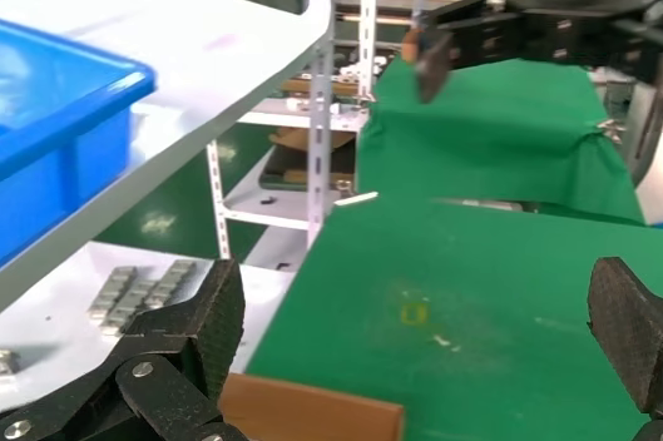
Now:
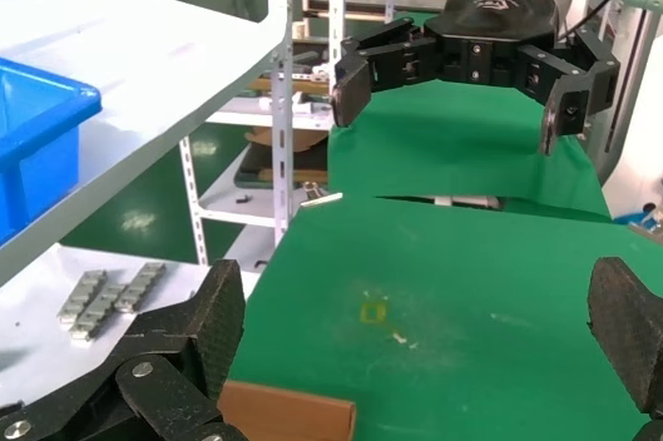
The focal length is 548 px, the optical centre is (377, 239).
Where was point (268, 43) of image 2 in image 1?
[312, 34]
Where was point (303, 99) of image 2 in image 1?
[332, 100]
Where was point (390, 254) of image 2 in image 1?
[428, 255]
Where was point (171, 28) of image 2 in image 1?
[210, 20]
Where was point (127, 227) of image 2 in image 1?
[151, 227]
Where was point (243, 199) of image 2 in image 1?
[268, 201]
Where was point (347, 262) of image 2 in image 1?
[384, 262]
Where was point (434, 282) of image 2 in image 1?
[474, 284]
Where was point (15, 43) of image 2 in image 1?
[59, 29]
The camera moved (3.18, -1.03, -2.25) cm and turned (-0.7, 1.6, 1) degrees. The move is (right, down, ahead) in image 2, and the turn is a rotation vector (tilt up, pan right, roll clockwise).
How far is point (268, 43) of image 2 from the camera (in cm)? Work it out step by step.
Match in image 1: (312, 34)
Lens distortion: small
With the camera's turn undone = (312, 34) rotated by (0.7, -1.6, -1) degrees = (292, 27)
Disparity in x = 292 - 268 = 24 px
Pixels from centre = 292 - 377 = -85 px
Depth = (focal length · move right - pixels from centre · move ahead) / disparity = (548 · 3.18 - (-85) · (-2.25)) / 24 = (1742.64 - 191.25) / 24 = 1551.39 / 24 = 64.6 cm
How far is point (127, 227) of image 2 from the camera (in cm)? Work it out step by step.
Match in image 1: (151, 227)
Lens distortion: small
With the camera's turn undone = (151, 227) rotated by (0.7, -1.6, -1) degrees = (133, 224)
Disparity in x = 133 - 127 = 6 px, too small to triangulate
Depth by eye ≈ 218.4 cm
